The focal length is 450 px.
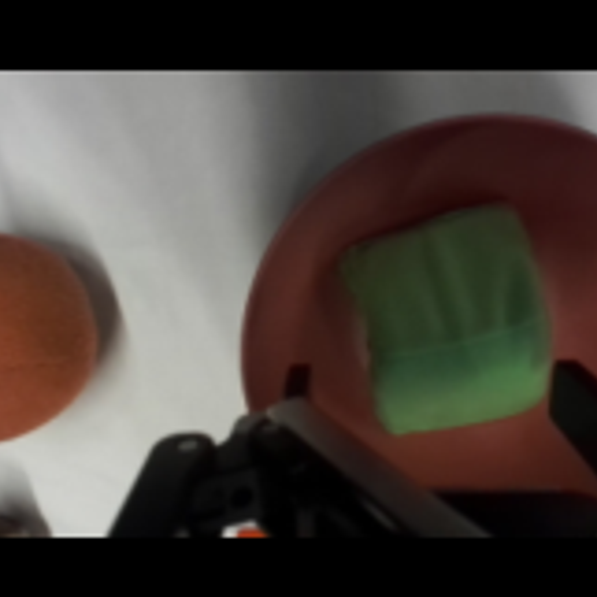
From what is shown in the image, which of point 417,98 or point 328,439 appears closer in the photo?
point 328,439

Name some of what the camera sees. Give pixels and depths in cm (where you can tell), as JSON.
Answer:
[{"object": "green triangle", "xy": [450, 320]}, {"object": "bench", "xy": [168, 150], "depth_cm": 21.6}]

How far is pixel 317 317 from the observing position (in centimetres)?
20.5

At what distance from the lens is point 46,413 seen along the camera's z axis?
0.673ft

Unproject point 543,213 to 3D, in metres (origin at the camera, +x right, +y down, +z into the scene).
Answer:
(0.105, -0.037, 0.184)

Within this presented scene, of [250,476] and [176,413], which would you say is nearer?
[250,476]

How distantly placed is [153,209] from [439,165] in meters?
0.133

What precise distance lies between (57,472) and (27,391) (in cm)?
9.1

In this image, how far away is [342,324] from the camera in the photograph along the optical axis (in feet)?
0.700

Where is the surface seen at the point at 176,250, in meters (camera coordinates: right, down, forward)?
(-0.058, -0.023, 0.225)

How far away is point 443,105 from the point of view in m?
0.195

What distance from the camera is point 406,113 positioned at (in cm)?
19.8

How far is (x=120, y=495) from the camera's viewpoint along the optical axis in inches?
10.10

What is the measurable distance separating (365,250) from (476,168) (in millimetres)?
55

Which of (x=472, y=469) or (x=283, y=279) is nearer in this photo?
(x=283, y=279)

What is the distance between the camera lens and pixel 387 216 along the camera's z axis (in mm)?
194

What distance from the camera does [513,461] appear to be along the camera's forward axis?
0.202 m

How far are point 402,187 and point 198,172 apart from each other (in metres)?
0.096
